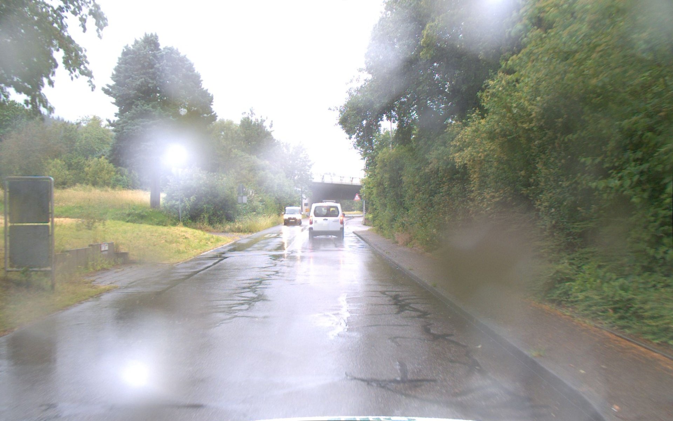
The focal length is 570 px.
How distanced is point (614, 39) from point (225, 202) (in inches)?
1324

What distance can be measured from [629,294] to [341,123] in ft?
57.0

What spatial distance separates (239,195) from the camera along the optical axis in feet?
147

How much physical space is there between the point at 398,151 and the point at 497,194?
45.3ft

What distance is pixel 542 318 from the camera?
729 centimetres

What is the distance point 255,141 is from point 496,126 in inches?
2799

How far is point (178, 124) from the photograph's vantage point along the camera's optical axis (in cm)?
3983

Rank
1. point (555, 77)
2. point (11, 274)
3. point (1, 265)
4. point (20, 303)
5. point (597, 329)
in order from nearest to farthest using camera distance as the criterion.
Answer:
1. point (597, 329)
2. point (555, 77)
3. point (20, 303)
4. point (11, 274)
5. point (1, 265)

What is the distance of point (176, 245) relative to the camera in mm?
21429

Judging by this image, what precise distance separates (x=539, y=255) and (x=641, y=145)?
153 inches

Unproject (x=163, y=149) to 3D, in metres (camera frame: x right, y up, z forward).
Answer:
(-11.93, 3.66, 37.75)

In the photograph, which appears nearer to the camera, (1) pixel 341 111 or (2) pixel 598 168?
(2) pixel 598 168

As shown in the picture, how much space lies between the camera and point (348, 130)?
2268 cm

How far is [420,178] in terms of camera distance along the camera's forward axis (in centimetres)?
1882

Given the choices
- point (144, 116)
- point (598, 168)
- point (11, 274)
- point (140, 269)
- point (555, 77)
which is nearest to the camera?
point (555, 77)

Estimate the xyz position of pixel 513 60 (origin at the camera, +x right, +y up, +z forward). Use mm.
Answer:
(2086, 1692, 6875)

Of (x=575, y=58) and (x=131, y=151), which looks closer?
(x=575, y=58)

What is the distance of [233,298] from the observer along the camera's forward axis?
398 inches

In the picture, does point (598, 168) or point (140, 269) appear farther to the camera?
point (140, 269)

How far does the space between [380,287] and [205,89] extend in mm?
35201

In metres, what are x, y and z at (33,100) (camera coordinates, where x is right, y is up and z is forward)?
(-5.57, 1.83, 10.21)

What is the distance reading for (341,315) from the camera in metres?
8.33

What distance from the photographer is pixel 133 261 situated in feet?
54.0
